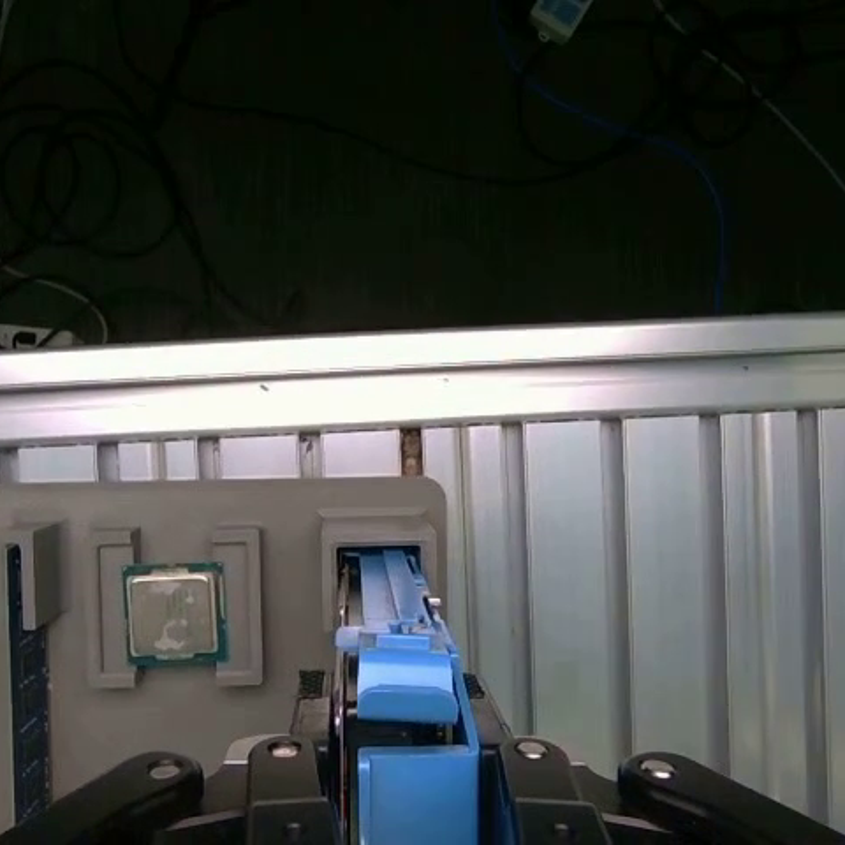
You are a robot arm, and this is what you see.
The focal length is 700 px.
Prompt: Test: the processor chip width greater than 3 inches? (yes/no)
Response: no

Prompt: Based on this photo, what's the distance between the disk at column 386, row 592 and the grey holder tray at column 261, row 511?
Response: 3.6 inches

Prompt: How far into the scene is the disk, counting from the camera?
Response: 7.4 inches

